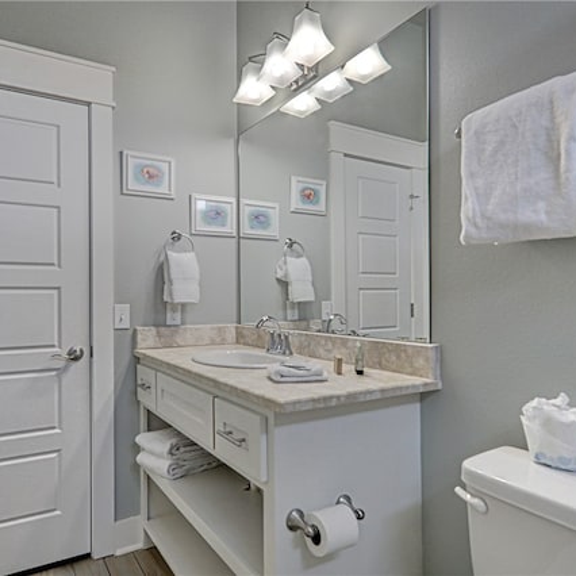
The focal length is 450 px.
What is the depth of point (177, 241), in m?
2.264
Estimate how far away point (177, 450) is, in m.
1.889
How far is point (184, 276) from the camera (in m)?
2.172
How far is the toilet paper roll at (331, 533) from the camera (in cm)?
115.6
